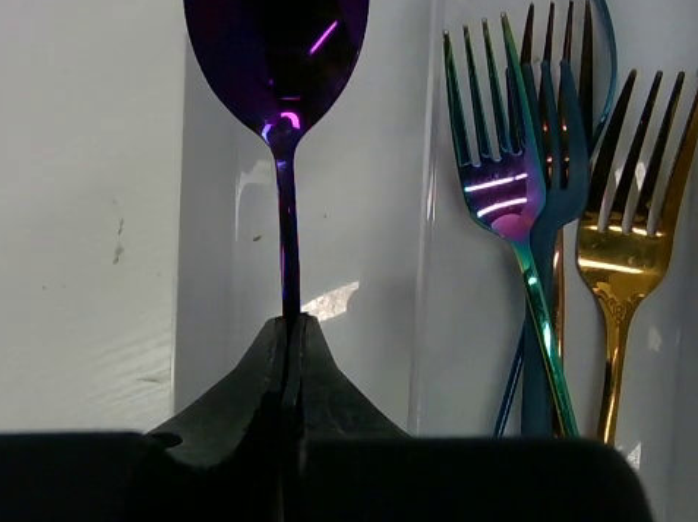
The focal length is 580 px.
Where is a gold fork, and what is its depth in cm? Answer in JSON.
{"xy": [625, 253], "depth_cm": 17.4}
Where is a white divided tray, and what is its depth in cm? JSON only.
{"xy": [414, 293], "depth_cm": 19.7}
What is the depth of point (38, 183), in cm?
24.0
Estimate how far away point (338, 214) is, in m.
0.204
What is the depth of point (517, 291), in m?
0.188
